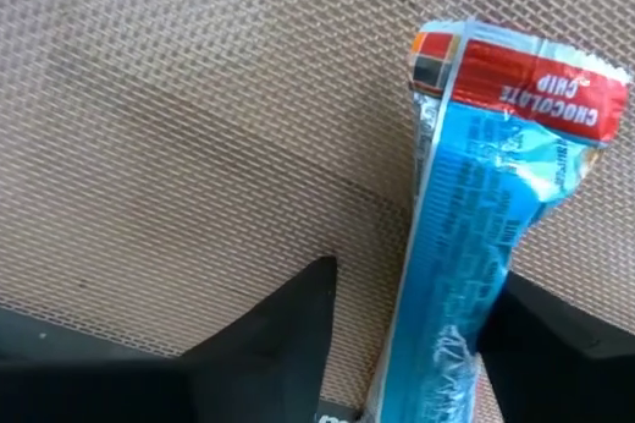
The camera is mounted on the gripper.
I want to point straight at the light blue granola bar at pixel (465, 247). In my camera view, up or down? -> up
